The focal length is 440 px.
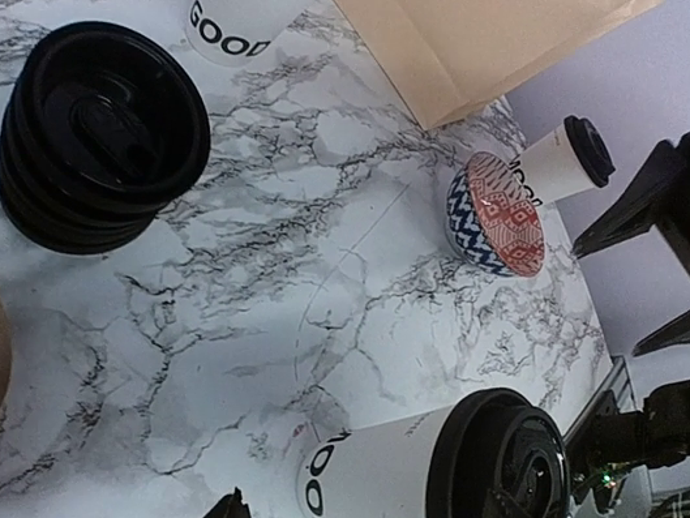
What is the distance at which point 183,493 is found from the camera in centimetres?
18.3

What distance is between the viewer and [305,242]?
0.286m

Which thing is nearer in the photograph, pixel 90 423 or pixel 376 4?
pixel 90 423

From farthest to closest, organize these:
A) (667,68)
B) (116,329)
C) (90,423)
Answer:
(667,68), (116,329), (90,423)

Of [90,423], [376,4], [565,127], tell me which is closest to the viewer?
[90,423]

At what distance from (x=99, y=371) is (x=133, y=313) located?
34mm

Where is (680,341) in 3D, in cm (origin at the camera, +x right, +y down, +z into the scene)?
(16.8, 3.9, 17.4)

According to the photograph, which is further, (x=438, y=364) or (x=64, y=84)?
(x=438, y=364)

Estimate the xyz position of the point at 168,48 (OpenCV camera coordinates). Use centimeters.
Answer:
(-12.4, -14.8, 27.0)

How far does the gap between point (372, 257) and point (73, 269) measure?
20.1 cm

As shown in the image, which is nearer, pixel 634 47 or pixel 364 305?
pixel 364 305

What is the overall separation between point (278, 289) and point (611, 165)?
403 millimetres

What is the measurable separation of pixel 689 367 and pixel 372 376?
23.20 inches

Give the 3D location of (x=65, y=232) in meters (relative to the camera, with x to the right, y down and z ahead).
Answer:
(-0.116, -0.012, 0.158)

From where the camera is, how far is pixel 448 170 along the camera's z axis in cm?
42.9

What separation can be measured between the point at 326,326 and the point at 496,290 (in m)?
0.208

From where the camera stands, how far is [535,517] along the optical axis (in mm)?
143

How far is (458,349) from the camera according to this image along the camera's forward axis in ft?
1.125

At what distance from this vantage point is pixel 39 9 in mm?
214

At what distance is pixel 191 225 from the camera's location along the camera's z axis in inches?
9.43

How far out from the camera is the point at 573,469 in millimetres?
394

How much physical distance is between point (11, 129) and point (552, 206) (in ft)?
2.042

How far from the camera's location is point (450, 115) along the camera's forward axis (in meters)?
0.414
